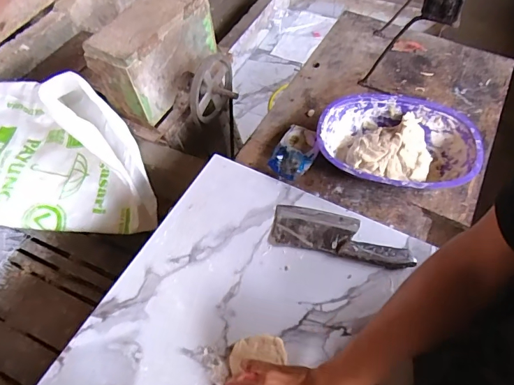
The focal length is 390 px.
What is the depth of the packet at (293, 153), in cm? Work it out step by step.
Edges: (313, 131), (278, 178)
Real span ≈ 11.9 cm
Span in pixels = √((313 − 278)² + (178 − 131)²) = 59 px
Depth = focal length × real span ÷ span in pixels = 390 × 11.9 ÷ 59 = 78.7 cm
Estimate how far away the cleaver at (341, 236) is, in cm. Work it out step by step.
Edges: (271, 229), (416, 260)
Real span ≈ 26.2 cm
Span in pixels = √((416 − 271)² + (260 − 229)²) = 148 px
Depth = focal length × real span ÷ span in pixels = 390 × 26.2 ÷ 148 = 69.0 cm
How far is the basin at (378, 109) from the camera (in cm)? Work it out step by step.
Edges: (316, 125), (484, 159)
Real span ≈ 34.3 cm
Span in pixels = √((484 − 316)² + (159 − 125)²) = 171 px
Depth = focal length × real span ÷ span in pixels = 390 × 34.3 ÷ 171 = 78.2 cm
